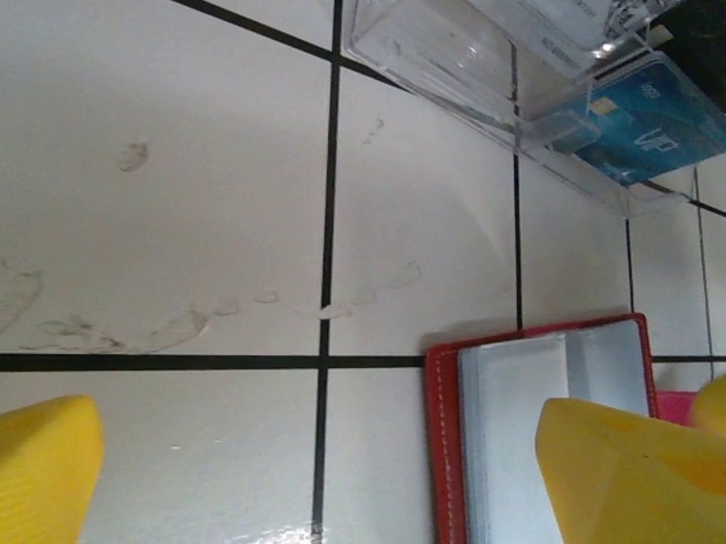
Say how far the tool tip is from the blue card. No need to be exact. 21 centimetres
